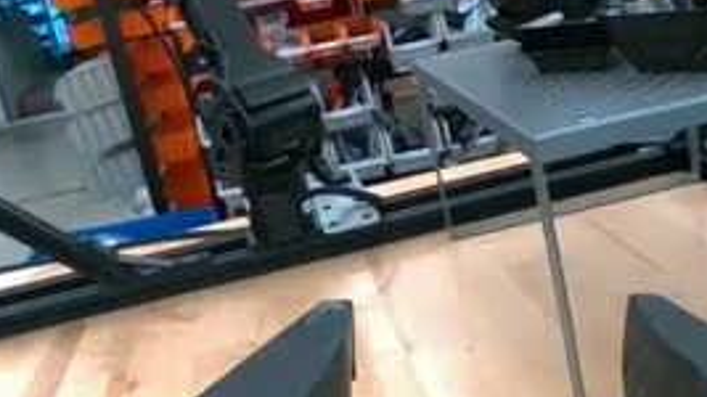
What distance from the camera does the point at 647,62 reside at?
454mm

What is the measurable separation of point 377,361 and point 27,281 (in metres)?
0.390

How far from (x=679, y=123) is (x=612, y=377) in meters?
0.152

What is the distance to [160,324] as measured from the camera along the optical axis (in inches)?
26.87

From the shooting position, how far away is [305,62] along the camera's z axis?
2269 mm

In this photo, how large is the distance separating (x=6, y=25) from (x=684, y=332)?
5346mm

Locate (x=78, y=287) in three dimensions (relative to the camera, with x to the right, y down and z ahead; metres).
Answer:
(-0.233, 0.075, 0.741)

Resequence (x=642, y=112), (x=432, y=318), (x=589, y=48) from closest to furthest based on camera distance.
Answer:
1. (x=642, y=112)
2. (x=589, y=48)
3. (x=432, y=318)

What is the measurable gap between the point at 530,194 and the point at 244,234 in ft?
0.862

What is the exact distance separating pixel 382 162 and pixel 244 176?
5.179 feet

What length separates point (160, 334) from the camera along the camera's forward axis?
0.664 meters

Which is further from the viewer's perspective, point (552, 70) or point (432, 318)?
point (432, 318)

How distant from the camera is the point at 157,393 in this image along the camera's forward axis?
0.566 meters

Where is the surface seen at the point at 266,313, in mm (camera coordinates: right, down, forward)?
(-66, 88, 659)

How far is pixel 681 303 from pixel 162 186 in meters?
2.254

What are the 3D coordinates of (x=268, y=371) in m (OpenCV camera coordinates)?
(-0.008, 0.017, 0.083)

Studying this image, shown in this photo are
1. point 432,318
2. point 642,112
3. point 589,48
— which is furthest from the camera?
point 432,318

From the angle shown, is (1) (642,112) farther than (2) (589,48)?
No

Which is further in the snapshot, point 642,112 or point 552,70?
point 552,70

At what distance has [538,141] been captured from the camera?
0.384m

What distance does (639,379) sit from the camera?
0.317ft

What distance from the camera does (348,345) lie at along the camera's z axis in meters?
0.094

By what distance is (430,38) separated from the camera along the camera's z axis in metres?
2.253
